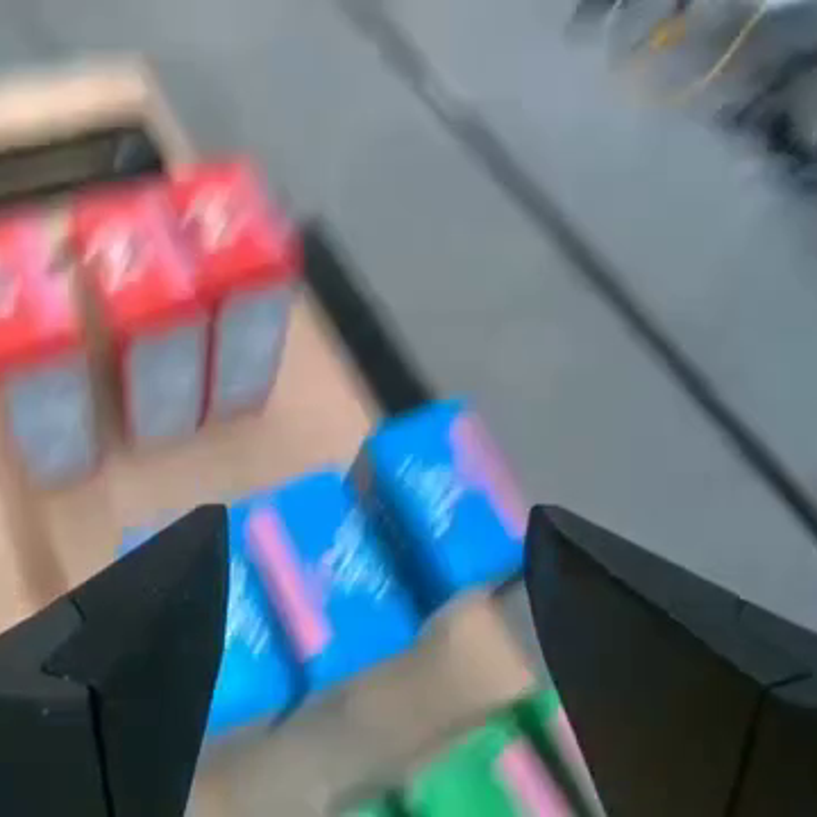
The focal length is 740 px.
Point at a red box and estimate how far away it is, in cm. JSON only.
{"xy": [135, 262], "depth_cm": 32.3}
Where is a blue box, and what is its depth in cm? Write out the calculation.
Position in the image: (436, 489)
Edge pixels: (399, 418), (487, 587)
Size in pixels = √((487 − 399)² + (587 − 418)²) = 191 px
Real size ≈ 7.6 cm
Depth = focal length × real size ÷ size in pixels = 740 × 7.6 ÷ 191 = 29.4 cm
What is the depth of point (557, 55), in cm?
255.0
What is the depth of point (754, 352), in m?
1.935
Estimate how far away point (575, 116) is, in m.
2.371
